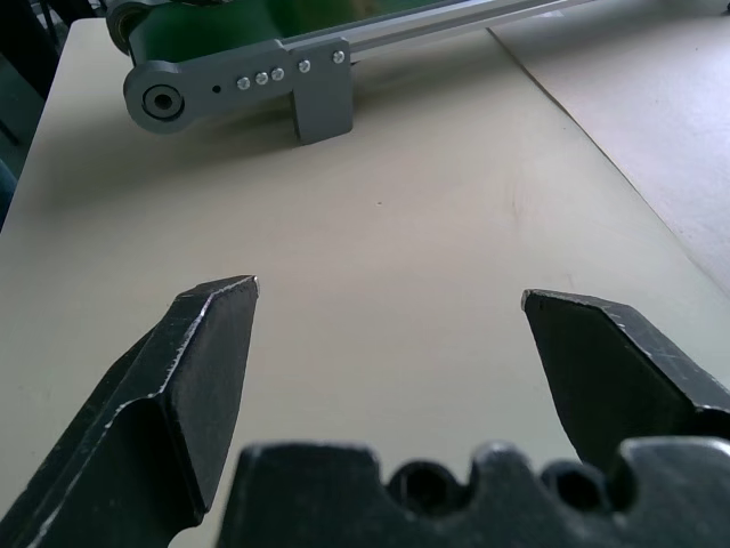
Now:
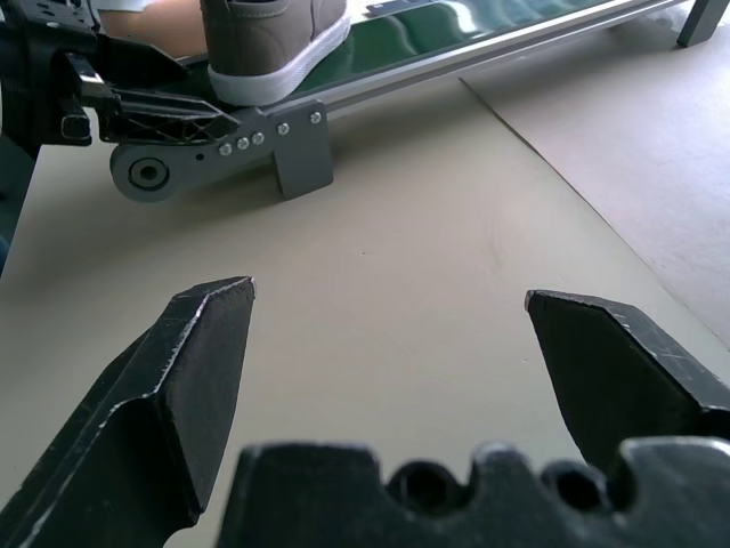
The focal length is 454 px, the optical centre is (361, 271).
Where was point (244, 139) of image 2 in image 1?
[263, 74]
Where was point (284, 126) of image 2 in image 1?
[306, 63]
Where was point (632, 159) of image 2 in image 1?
[667, 126]
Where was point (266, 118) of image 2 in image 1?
[287, 53]
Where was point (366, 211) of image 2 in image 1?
[385, 161]
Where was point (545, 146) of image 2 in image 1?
[576, 108]
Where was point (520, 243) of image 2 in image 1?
[542, 204]
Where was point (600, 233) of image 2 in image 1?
[626, 199]
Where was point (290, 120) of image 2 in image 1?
[312, 57]
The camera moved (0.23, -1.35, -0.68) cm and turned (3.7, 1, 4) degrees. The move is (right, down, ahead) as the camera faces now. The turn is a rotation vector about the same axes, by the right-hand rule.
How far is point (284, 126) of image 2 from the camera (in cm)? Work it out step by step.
Same point in image 1: (306, 63)
Lens distortion: small
With the camera's turn undone = (306, 63) rotated by (-3.7, -1, -4) degrees = (286, 101)
Shift in y = 101 - 126 = -25 px
Pixels from centre = 101 - 271 = -170 px
Depth = (focal length * move down - pixels from centre * move ahead) / shift = (454 * (-1.35) - (-170) * (-0.68)) / (-25) = (-612.9 - 115.6) / (-25) = -728.5 / (-25) = 29.1 cm
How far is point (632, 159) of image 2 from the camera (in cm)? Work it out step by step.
Same point in image 1: (667, 126)
Lens distortion: small
With the camera's turn undone = (667, 126) rotated by (-3.7, -1, -4) degrees = (640, 139)
Shift in y = 139 - 159 = -20 px
Pixels from centre = 139 - 271 = -132 px
Depth = (focal length * move down - pixels from centre * move ahead) / shift = (454 * (-1.35) - (-132) * (-0.68)) / (-20) = (-612.9 - 89.76) / (-20) = -702.66 / (-20) = 35.1 cm
